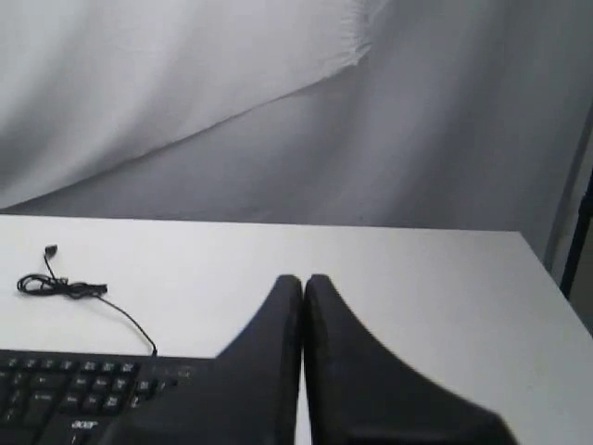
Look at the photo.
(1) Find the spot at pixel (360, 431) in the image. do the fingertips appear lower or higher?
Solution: Higher.
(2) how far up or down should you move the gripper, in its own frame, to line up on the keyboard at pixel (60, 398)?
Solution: Down: 248 mm.
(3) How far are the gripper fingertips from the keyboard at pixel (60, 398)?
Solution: 410 mm.
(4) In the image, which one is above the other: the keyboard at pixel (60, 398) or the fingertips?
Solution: The fingertips.
